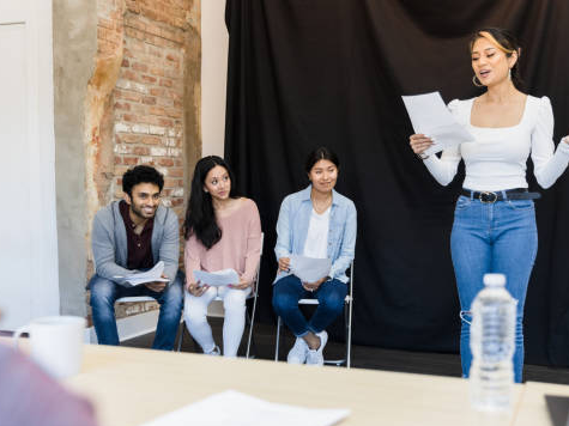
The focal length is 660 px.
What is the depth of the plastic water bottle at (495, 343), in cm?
125.0
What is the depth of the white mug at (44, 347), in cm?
134.3
